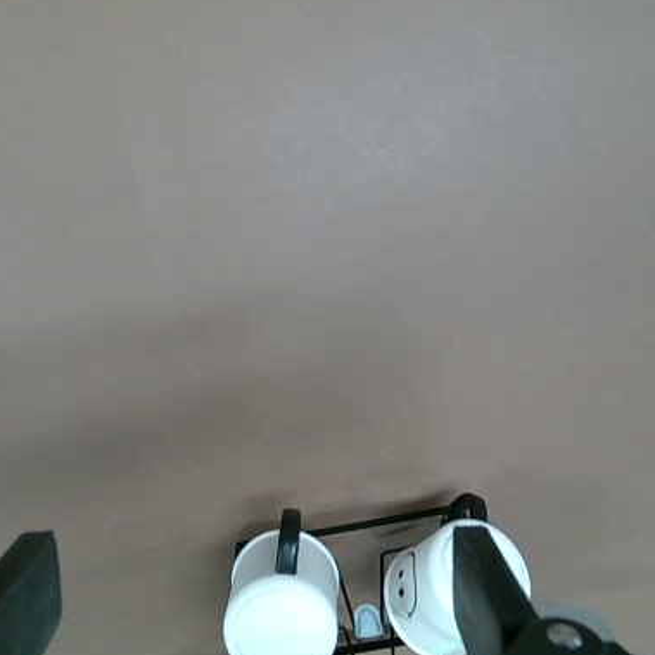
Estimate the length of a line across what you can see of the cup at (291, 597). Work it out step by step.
Physical size ≈ 8.1 cm
Edge pixels: (230, 595), (335, 599)
Size in pixels = √((335 − 230)² + (599 − 595)²) = 105 px
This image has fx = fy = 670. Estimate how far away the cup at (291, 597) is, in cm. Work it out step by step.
Distance = focal length × physical size ÷ size in pixels = 670 × 8.1 ÷ 105 = 51.7 cm
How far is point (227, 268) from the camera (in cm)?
60.9
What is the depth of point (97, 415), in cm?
62.6
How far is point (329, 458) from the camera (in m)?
0.631
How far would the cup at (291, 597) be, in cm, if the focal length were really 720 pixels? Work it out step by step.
Distance = focal length × physical size ÷ size in pixels = 720 × 8.1 ÷ 105 = 55.5 cm
